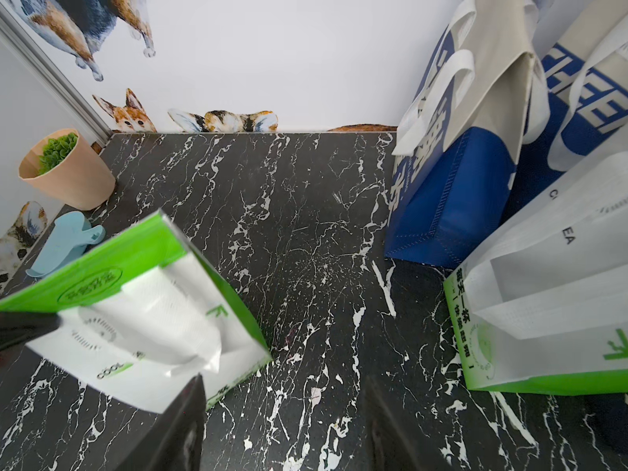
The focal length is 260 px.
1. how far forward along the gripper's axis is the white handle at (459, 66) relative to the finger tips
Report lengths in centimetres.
18.7
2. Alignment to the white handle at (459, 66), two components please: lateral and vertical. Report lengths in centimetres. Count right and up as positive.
(13.9, 11.0)
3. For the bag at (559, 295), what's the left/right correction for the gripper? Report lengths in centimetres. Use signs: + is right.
16.9
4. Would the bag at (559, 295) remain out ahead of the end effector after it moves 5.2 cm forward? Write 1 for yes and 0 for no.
1
